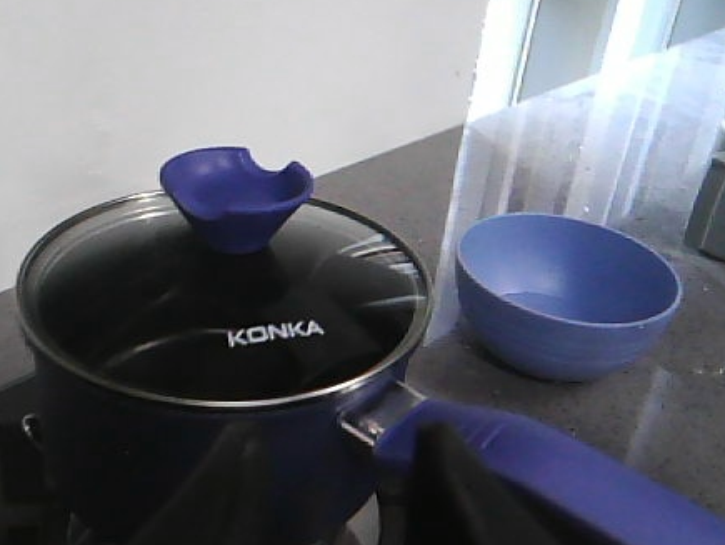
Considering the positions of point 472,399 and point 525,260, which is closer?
point 472,399

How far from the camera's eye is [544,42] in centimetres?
178.4

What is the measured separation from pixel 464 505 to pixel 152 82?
0.556 meters

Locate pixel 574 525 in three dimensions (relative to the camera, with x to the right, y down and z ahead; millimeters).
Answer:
(58, 69, 230)

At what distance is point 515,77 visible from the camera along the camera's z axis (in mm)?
1832

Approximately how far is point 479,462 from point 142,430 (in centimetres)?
20.4

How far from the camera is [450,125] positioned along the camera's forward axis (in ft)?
3.078

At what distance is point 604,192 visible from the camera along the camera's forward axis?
2.703 feet

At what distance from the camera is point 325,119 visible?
76.2 centimetres

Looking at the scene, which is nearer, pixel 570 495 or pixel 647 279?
pixel 570 495

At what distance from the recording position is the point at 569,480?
0.784 ft

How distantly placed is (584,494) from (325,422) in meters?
0.094

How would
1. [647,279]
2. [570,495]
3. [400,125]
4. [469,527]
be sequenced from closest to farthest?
[469,527]
[570,495]
[647,279]
[400,125]

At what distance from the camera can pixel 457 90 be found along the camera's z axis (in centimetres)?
91.9

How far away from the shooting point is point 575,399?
0.538 m

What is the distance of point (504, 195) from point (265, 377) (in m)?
0.546

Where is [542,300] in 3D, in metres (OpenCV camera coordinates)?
(0.133, 0.021, 0.611)

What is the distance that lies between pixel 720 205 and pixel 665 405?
23.6 cm

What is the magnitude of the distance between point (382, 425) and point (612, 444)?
0.846 ft

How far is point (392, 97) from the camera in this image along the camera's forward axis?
2.722ft

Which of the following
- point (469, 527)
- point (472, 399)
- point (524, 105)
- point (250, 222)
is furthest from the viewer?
point (524, 105)

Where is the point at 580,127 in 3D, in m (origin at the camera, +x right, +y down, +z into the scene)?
(0.258, -0.172, 0.976)
